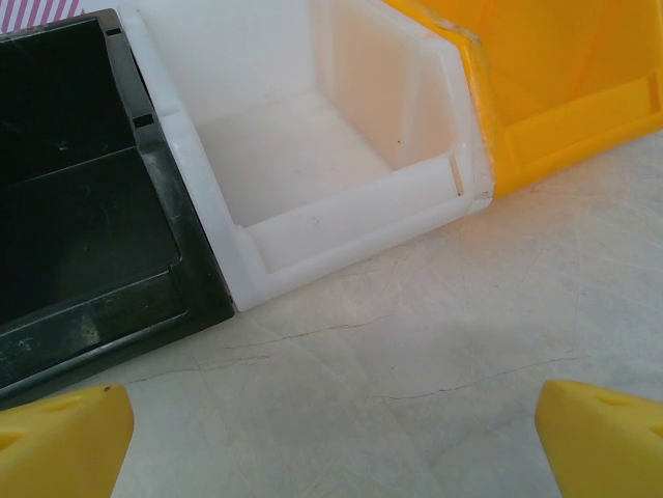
Is the part of the orange-yellow bin at (563, 73) lost if only the right half of the frame is kept? no
To tow the orange-yellow bin at (563, 73) closer to the centre of the photo, which side of it should the rope be tied to, left or right? left
